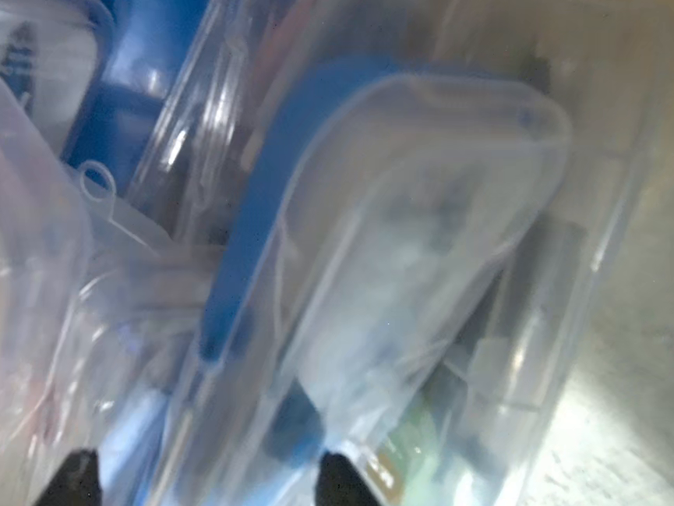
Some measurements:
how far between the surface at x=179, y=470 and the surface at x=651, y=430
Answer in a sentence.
The distance separating the surface at x=179, y=470 and the surface at x=651, y=430 is roughly 0.111 m.
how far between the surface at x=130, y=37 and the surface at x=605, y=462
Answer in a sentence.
The distance separating the surface at x=130, y=37 and the surface at x=605, y=462 is roughly 0.151 m.
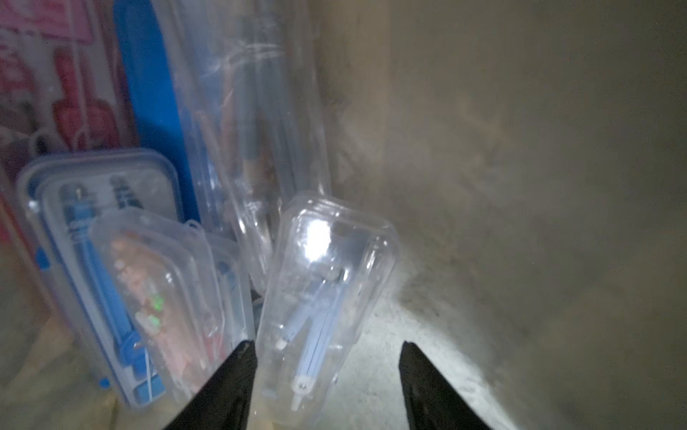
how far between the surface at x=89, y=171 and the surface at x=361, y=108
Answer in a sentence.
The distance separating the surface at x=89, y=171 and the surface at x=361, y=108 is roughly 0.123 m.
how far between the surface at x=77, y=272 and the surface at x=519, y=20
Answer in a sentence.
The distance separating the surface at x=77, y=272 and the surface at x=519, y=20 is roughly 0.209 m.
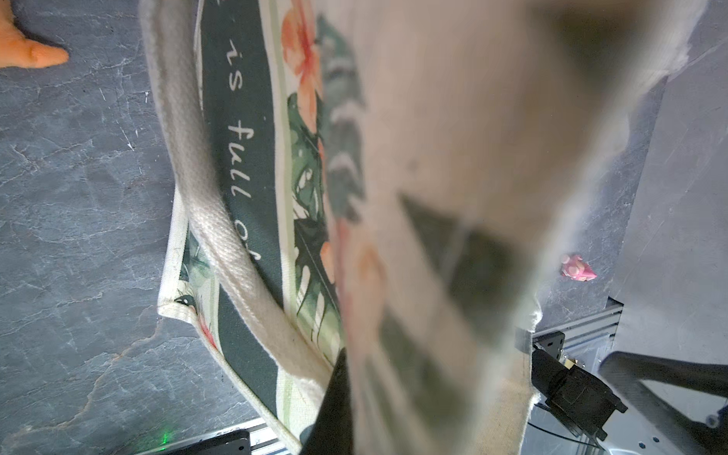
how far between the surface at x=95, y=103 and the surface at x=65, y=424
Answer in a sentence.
The distance separating the surface at x=95, y=103 and the surface at x=65, y=424 is roughly 0.303 m.
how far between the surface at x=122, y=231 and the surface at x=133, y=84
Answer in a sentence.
The distance separating the surface at x=122, y=231 and the surface at x=133, y=84 is roughly 0.125 m.
